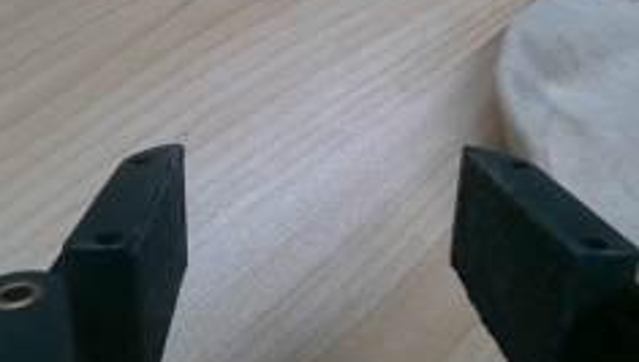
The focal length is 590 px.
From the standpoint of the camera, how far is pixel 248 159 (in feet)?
0.552

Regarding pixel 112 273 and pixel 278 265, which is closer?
pixel 112 273

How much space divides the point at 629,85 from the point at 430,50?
0.208 feet

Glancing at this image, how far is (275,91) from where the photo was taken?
0.600 ft

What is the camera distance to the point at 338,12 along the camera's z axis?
0.205 m

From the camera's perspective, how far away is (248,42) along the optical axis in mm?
193

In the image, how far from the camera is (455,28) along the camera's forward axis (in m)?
0.206

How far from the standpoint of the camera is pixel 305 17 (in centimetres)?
20.2

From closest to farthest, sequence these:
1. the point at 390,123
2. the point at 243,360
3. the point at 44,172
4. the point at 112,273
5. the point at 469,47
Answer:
1. the point at 112,273
2. the point at 243,360
3. the point at 44,172
4. the point at 390,123
5. the point at 469,47

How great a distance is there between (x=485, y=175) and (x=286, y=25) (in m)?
0.123

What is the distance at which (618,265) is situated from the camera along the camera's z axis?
0.238 ft

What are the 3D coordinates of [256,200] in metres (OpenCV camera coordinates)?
(-0.017, 0.005, 0.162)

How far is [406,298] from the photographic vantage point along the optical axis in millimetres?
151

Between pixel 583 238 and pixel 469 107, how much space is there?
0.383 ft

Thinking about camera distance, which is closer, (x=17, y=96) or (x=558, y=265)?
(x=558, y=265)

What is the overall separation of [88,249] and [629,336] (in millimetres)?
64

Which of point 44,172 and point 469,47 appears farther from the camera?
point 469,47

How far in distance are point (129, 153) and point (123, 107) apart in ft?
0.057

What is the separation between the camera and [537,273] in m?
0.080

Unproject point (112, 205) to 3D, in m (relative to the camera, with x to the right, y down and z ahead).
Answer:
(-0.028, 0.003, 0.079)

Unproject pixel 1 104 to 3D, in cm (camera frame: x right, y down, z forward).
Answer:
(-9.6, -2.3, 16.9)

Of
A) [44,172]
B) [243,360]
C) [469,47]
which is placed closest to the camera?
[243,360]
